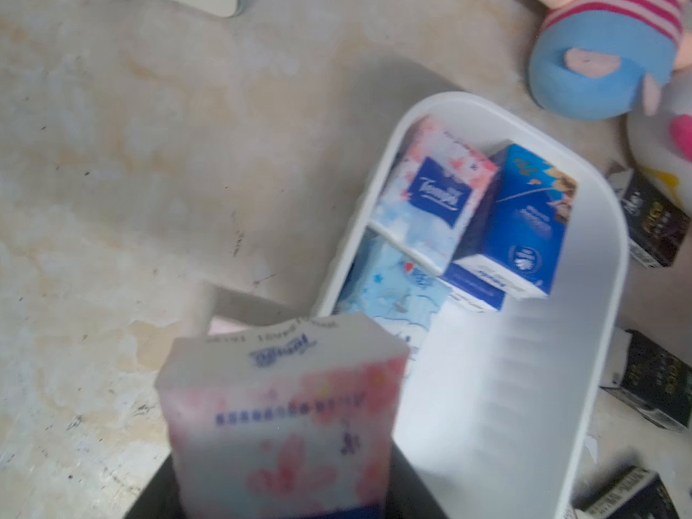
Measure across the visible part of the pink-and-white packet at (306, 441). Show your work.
Real span ≈ 4.1 cm
Edges: (170, 441), (391, 441)
Span in the image = 391 − 170 = 221 px
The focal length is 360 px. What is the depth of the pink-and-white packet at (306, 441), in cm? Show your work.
Distance from the camera = focal length × real span ÷ span in the image = 360 × 4.1 ÷ 221 = 6.7 cm
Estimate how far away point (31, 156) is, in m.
0.226
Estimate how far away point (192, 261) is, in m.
0.237
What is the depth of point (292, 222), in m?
0.252
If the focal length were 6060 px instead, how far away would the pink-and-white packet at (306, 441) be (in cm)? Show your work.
Distance from the camera = focal length × real span ÷ span in the image = 6060 × 4.1 ÷ 221 = 112.4 cm
